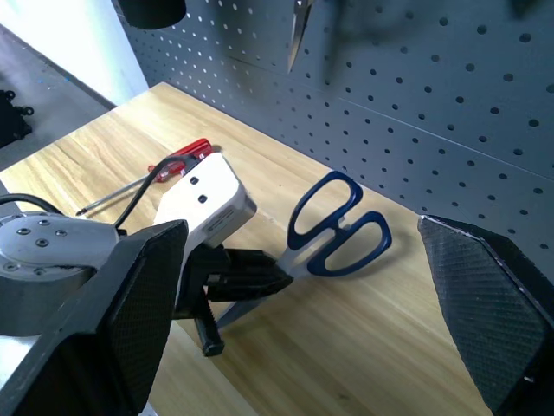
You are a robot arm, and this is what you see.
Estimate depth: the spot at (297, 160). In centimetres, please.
It's roughly 42.4 cm from the lens.

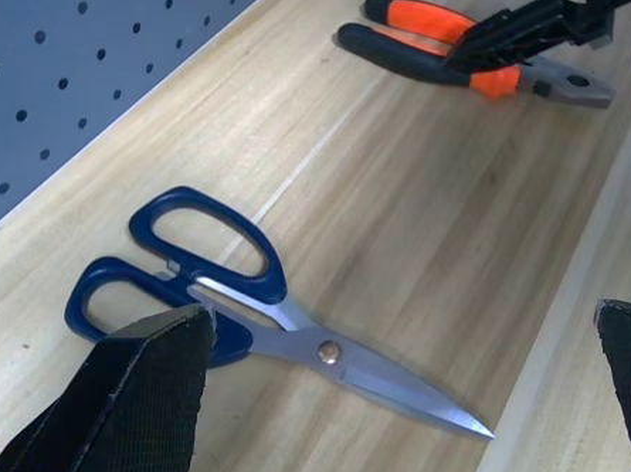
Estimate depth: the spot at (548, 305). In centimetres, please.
It's roughly 24.7 cm from the lens.

